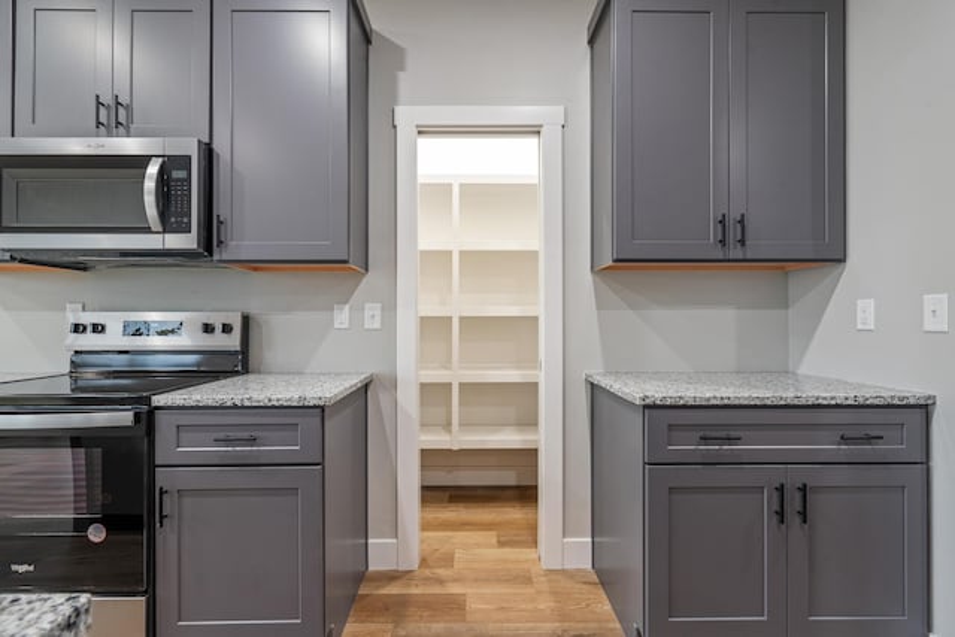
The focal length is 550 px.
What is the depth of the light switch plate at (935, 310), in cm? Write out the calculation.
Edges: (935, 293), (935, 332)
Real size ~ 12.2 cm
Apparent size = 332 - 293 = 39 px
Distance from the camera = focal length * real size / apparent size = 550 * 12.2 / 39 = 172.1 cm
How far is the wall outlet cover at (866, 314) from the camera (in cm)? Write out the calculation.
Edges: (865, 298), (865, 330)
Real size ~ 11.9 cm
Apparent size = 330 - 298 = 32 px
Distance from the camera = focal length * real size / apparent size = 550 * 11.9 / 32 = 204.5 cm
